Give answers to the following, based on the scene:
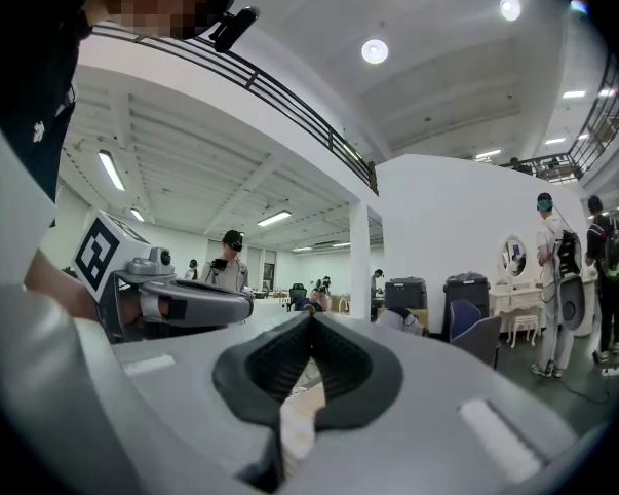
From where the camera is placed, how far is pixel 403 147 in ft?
16.36

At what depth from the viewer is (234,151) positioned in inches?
66.98

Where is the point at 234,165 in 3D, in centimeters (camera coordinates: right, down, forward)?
(-111.9, -119.8, 198.6)

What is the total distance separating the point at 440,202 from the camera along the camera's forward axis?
88.01 inches

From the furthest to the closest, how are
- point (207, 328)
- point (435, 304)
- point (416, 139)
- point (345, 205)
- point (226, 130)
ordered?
point (416, 139)
point (345, 205)
point (435, 304)
point (226, 130)
point (207, 328)

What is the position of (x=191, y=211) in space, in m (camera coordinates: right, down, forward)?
(-3.136, -0.926, 3.458)

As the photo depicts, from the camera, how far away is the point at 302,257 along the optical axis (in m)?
6.58

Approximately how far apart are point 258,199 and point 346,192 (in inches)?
70.14

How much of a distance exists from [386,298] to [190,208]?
469.8 centimetres

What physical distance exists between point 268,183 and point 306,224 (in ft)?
6.11

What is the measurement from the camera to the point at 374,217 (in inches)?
125.34

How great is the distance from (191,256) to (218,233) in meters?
1.34

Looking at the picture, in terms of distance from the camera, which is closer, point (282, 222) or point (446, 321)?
point (446, 321)

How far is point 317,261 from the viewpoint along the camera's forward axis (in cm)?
667.7

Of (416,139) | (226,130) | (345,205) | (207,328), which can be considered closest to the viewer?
(207,328)

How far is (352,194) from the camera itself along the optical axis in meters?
2.34

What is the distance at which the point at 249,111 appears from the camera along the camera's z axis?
113.8cm

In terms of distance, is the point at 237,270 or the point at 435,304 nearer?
the point at 237,270

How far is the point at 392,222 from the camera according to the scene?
9.520 ft

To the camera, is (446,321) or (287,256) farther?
(287,256)

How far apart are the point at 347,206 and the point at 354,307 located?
6.800 feet

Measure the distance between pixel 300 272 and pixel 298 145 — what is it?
5410 millimetres

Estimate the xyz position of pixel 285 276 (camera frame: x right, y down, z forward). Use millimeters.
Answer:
(-967, 1207, 6280)
